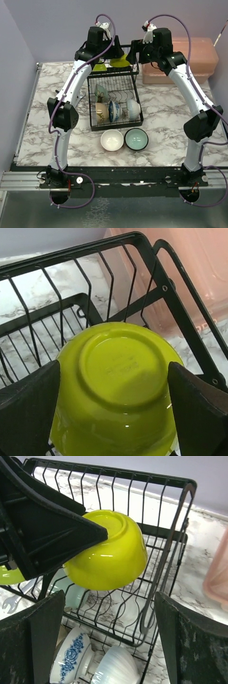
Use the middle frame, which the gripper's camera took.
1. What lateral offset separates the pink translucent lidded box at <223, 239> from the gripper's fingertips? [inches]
Right: 5.2in.
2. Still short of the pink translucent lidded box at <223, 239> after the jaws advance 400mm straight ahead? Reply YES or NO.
NO.
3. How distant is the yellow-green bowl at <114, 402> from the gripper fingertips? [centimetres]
Approx. 2.2cm.
